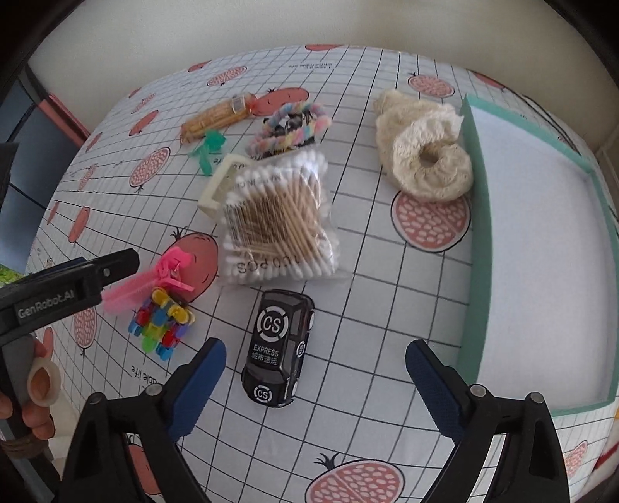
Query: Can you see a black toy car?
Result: Yes.
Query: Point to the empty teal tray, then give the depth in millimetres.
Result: (476, 231), 164 millimeters
